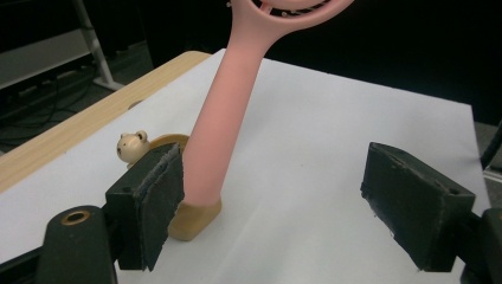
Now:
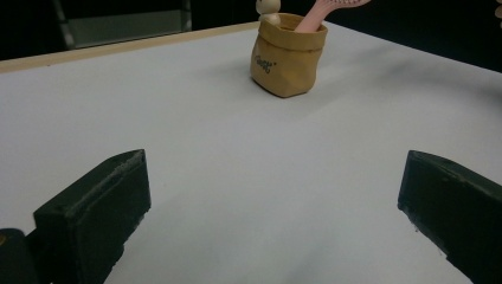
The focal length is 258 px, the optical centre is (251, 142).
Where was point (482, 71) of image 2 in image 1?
[394, 93]
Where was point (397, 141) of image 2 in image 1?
[323, 270]
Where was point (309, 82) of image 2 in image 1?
[215, 210]
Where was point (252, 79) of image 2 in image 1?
hidden
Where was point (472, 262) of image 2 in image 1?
on the gripper
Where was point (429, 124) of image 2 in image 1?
[354, 218]
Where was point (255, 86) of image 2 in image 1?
hidden
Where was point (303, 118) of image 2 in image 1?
[215, 273]
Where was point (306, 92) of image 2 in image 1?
[216, 213]
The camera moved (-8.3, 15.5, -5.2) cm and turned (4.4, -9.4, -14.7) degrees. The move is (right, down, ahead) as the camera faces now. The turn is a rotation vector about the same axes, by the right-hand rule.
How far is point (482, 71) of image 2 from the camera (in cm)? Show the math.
Match in image 1: (394, 93)
Lens distortion: small
Without the rotation = (394, 93) rotated by (-4.4, 9.4, 14.7) degrees = (460, 156)
Disparity in y = 156 - 71 = 85 px
Pixels from centre = 156 - 142 = 14 px
Depth = (focal length * move down - pixels from centre * move ahead) / disparity = (258 * 15.5 - 14 * (-5.2)) / 85 = (3999 - (-72.8)) / 85 = 4071.8 / 85 = 47.9 cm
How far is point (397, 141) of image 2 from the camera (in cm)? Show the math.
Match in image 1: (323, 270)
Lens distortion: small
Without the rotation = (323, 270) rotated by (-4.4, 9.4, 14.7) degrees = (333, 325)
Disparity in y = 325 - 141 = 184 px
Pixels from centre = 325 - 142 = 183 px
Depth = (focal length * move down - pixels from centre * move ahead) / disparity = (258 * 15.5 - 183 * (-5.2)) / 184 = (3999 - (-951.6)) / 184 = 4950.6 / 184 = 26.9 cm
